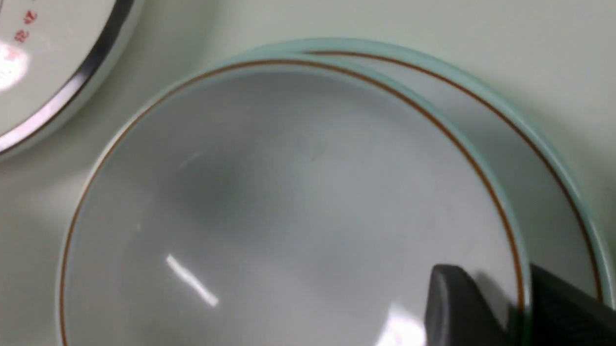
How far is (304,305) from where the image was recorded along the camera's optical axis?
161 mm

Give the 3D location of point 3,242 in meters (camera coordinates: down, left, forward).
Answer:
(0.032, 0.140, 0.207)

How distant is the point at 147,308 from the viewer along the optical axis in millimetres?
165

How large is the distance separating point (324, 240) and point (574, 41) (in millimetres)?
116

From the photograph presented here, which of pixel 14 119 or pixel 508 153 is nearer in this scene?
pixel 508 153

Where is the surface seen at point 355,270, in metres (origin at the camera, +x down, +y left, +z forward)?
(0.034, -0.017, 0.155)

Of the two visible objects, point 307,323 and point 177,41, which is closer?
point 307,323

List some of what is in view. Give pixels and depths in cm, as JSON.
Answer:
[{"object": "bowl", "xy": [289, 207], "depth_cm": 16.0}, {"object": "plate", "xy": [550, 159], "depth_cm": 14.3}]

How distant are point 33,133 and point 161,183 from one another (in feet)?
0.23

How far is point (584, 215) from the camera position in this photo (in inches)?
5.47

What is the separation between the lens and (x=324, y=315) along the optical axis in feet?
0.52

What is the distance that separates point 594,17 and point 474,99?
0.06 meters

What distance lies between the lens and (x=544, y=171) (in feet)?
0.47

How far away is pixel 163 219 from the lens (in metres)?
0.17

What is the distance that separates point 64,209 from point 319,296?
123 mm

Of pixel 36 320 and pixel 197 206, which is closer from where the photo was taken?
pixel 197 206

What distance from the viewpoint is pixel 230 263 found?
16.7 cm

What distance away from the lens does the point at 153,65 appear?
0.20 metres
